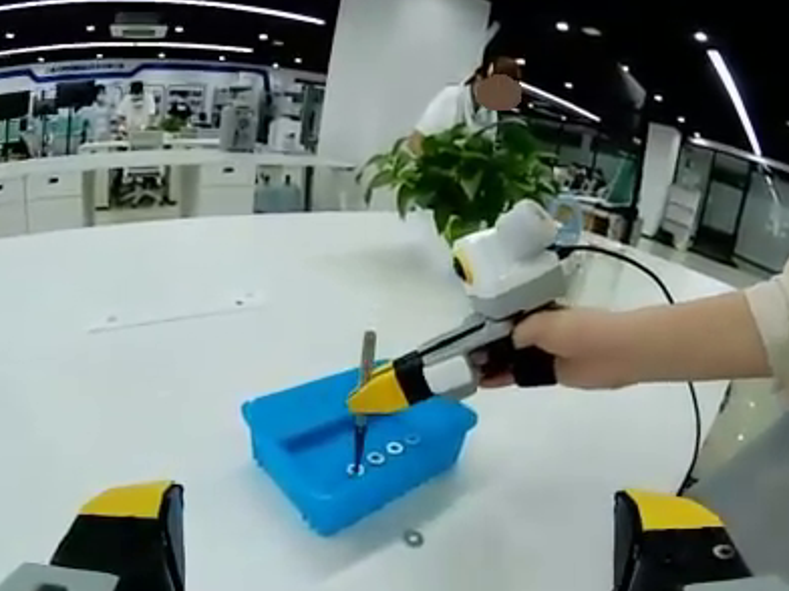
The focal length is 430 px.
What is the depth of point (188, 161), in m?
2.334
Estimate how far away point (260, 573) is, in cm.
22.3
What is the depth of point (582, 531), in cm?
28.8
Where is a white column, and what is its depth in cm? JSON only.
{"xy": [409, 27], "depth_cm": 272.0}
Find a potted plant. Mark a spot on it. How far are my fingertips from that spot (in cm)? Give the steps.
Where the fingertips would meet: pixel (416, 483), depth ≈ 11.6 cm
Potted plant: pixel (467, 175), depth ≈ 73.0 cm
Ahead = object depth − fingertip depth = 73.0 − 11.6 = 61.4 cm
Right of the fingertips ≈ 11.0 cm
Down from the fingertips ≈ -25.2 cm
Straight-line distance = √(ahead² + right² + down²) = √(61.4² + 11.0² + (-25.2)²) = 67.3 cm
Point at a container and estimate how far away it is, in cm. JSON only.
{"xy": [302, 427], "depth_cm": 35.6}
